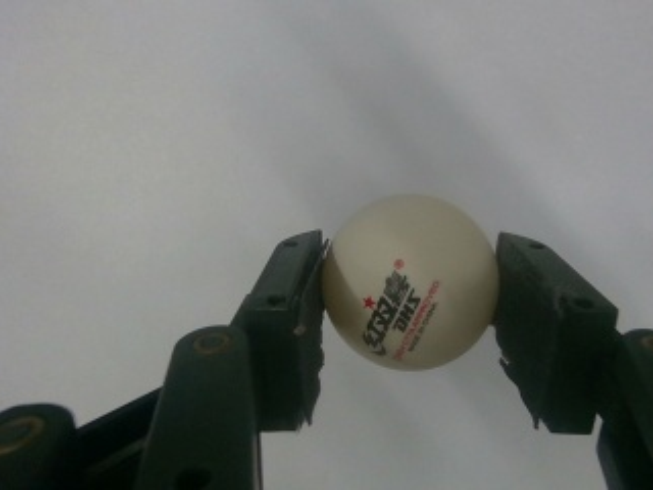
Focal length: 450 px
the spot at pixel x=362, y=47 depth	0.221 m.
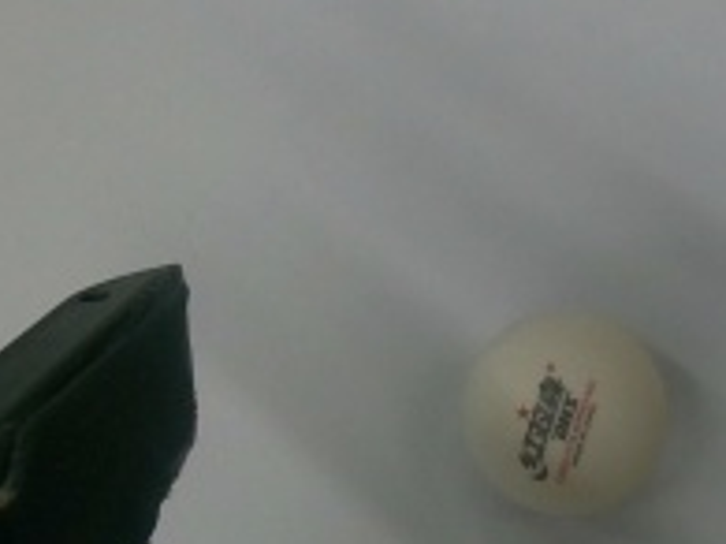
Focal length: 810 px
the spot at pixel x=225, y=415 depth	0.190 m.
